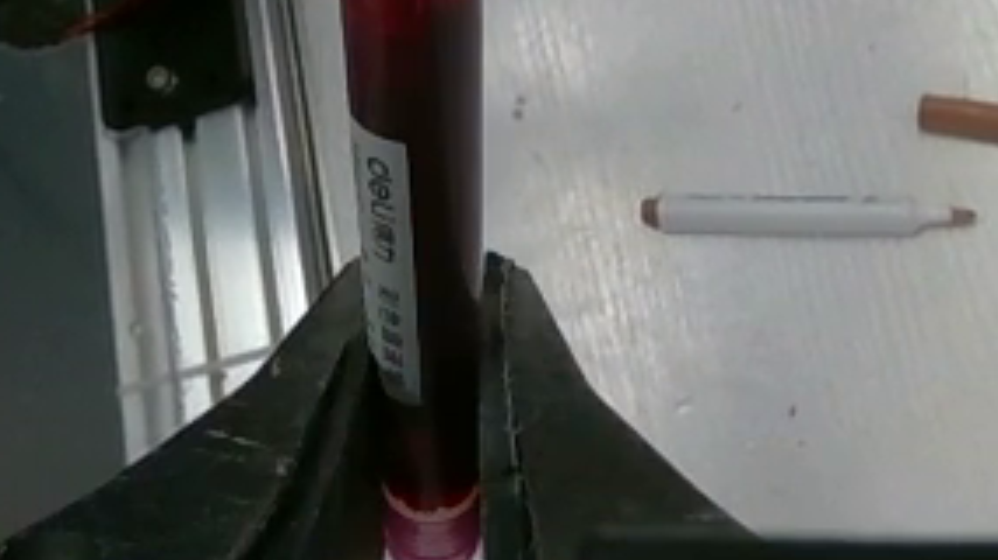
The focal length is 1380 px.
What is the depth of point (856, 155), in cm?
47.9
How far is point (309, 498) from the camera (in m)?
0.088
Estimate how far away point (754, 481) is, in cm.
46.3
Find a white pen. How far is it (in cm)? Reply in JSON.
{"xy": [681, 215], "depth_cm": 49.0}
